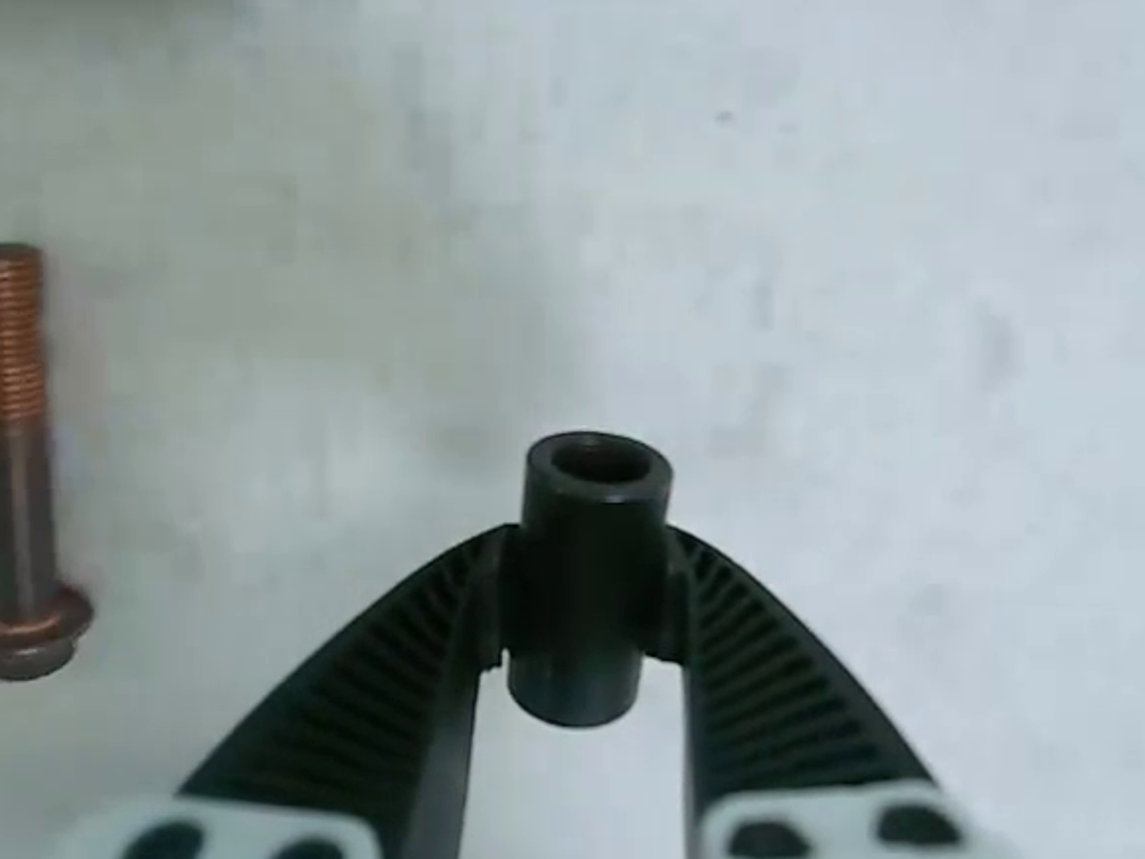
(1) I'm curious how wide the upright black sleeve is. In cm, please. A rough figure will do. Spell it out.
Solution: two centimetres
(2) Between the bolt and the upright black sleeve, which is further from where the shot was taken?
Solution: the bolt
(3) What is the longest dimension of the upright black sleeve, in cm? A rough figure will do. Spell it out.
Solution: four centimetres
